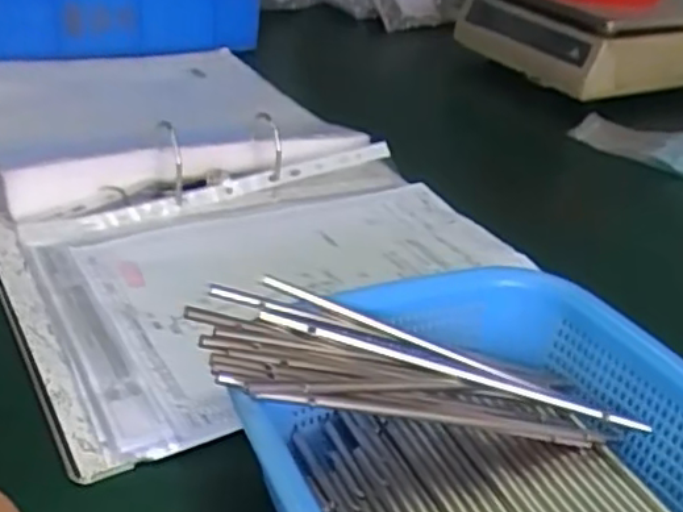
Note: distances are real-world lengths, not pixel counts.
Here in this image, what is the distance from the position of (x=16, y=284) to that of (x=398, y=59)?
0.72 metres

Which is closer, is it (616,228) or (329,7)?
(616,228)

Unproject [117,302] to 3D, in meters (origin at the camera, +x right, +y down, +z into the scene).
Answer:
(-0.135, 0.028, 0.478)

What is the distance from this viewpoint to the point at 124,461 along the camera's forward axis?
14.91 inches

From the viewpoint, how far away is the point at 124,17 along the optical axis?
82.9cm

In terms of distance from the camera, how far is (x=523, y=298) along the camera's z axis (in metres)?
0.43

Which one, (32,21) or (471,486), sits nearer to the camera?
(471,486)

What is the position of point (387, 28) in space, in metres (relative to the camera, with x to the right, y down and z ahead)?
(0.064, -0.313, 1.060)

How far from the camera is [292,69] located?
1.18 meters

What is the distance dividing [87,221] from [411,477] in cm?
29.5

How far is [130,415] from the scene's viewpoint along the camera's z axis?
0.40m

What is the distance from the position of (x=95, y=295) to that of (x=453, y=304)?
0.22m

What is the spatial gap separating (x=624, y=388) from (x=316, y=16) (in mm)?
840

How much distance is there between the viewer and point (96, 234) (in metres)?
0.53

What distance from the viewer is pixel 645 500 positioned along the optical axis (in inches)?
14.76

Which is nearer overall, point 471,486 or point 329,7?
point 471,486

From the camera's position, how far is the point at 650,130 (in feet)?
2.67

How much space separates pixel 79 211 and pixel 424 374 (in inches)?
11.62

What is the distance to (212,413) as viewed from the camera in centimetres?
39.5

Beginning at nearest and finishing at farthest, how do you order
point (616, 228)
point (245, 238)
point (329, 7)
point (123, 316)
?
point (123, 316)
point (245, 238)
point (616, 228)
point (329, 7)

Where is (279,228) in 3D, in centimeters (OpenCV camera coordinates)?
(-4.6, -2.1, 57.9)

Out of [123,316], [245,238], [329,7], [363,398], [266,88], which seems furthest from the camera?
[329,7]

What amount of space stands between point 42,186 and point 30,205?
0.051 ft
